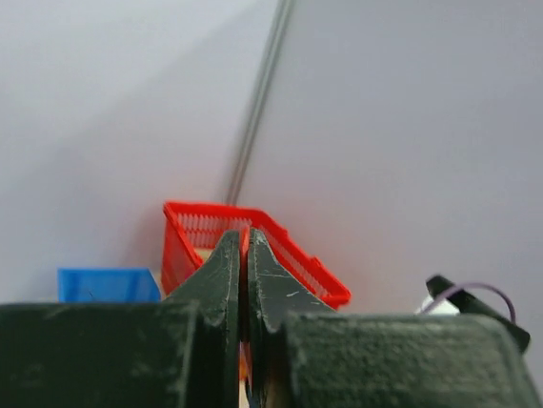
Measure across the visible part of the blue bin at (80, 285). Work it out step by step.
True size ~ 22.2 cm
Edges: (58, 285), (155, 285)
Size in pixels = 155 - 58 = 97 px
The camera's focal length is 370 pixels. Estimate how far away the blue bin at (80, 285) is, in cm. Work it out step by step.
Distance = focal length * true size / size in pixels = 370 * 22.2 / 97 = 84.7 cm
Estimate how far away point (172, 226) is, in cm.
90.7
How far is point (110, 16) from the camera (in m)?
0.75
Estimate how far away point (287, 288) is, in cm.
8.8
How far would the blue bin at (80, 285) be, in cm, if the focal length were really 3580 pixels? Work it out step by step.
Distance = focal length * true size / size in pixels = 3580 * 22.2 / 97 = 819.3 cm
